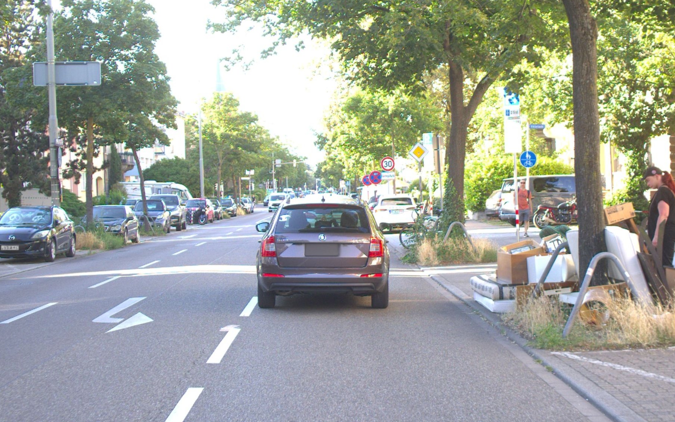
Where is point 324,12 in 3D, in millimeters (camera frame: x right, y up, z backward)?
(-256, 4051, -26369)

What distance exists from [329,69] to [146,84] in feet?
127

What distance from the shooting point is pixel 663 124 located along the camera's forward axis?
4462 centimetres

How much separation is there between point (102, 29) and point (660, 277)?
101ft

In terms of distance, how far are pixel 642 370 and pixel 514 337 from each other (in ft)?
10.1

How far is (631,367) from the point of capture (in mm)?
11040

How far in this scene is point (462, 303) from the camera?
18.0 metres

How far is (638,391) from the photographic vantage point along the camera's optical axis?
976 centimetres

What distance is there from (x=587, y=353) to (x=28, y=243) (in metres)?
22.9

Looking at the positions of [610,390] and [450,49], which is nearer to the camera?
[610,390]

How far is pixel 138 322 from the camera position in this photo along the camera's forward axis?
1529 cm

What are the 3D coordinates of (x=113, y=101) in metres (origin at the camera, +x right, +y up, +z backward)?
(-7.22, 3.52, -41.30)

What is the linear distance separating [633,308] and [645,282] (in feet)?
1.40

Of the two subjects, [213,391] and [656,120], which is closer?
[213,391]

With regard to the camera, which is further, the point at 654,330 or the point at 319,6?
the point at 319,6

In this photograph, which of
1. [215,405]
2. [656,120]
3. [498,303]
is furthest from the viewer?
[656,120]

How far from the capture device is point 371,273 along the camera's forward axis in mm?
15740

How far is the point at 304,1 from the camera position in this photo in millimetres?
30404

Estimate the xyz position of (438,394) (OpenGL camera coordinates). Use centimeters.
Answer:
(78, -141, -992)

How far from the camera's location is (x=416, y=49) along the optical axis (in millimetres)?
26231

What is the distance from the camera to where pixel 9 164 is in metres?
54.9

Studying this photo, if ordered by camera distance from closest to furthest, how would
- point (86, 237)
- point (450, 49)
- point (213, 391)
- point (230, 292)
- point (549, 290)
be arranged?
point (213, 391) < point (549, 290) < point (230, 292) < point (450, 49) < point (86, 237)

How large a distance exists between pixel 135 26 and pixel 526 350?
1255 inches
